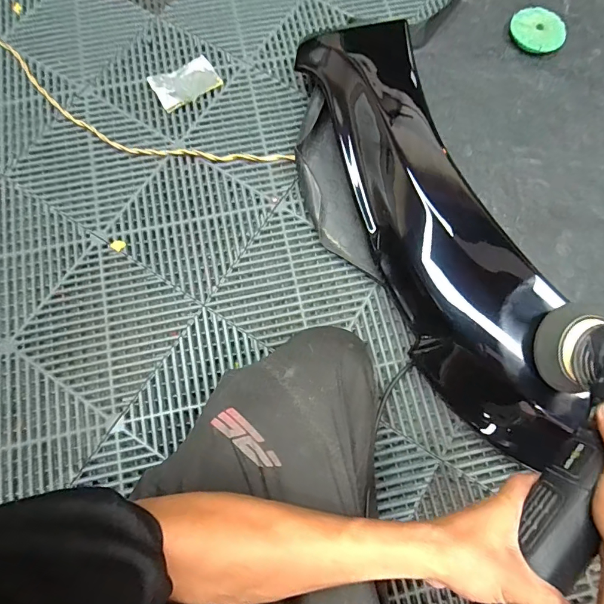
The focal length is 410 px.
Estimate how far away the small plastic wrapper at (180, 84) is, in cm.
71.1
